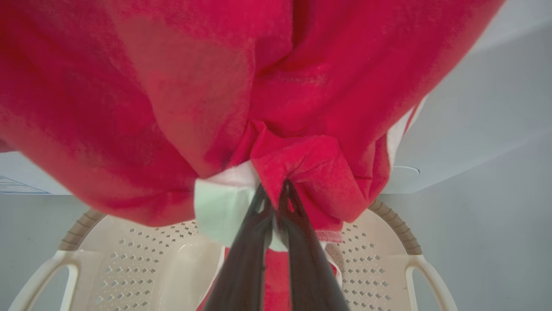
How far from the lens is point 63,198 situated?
0.285m

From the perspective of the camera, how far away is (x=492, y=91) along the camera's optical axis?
0.112 meters

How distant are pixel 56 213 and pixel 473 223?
65.0 centimetres

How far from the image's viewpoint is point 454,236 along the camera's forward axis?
0.330 meters

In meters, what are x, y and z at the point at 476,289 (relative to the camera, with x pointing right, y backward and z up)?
(0.300, -0.293, -0.209)

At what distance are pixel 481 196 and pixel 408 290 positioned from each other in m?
0.357

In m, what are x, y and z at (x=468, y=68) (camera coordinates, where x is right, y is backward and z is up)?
(0.093, -0.096, 0.039)

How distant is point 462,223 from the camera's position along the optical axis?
0.343m

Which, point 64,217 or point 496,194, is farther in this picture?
point 496,194

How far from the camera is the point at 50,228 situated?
265 mm

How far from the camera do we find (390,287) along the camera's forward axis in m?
0.166

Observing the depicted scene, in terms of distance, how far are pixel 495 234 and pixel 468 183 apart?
95 millimetres

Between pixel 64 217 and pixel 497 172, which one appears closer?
pixel 64 217

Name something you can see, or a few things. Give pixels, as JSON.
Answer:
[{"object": "basket", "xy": [130, 242]}, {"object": "garment", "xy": [215, 87]}]

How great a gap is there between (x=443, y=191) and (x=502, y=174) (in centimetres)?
17.0

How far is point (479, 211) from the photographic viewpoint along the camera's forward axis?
1.173 feet

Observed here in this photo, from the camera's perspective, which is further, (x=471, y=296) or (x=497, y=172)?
(x=497, y=172)

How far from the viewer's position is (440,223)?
0.337 meters
